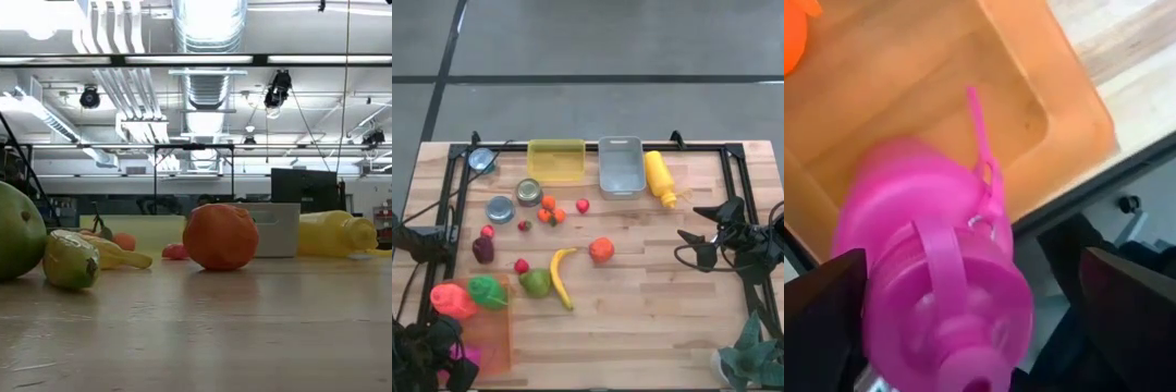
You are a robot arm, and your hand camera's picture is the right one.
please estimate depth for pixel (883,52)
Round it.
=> Maybe 23 centimetres.
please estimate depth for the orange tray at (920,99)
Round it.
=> Maybe 25 centimetres.
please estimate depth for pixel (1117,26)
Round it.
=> Maybe 26 centimetres.
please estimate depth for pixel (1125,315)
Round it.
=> Maybe 9 centimetres.
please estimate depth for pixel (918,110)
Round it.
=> Maybe 25 centimetres.
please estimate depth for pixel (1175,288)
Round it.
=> Maybe 8 centimetres.
